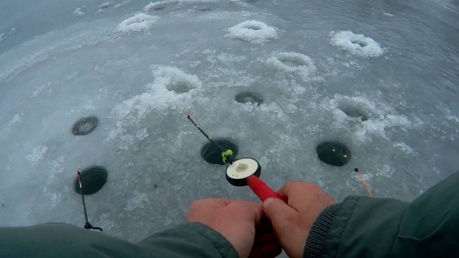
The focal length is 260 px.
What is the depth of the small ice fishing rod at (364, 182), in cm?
177.4
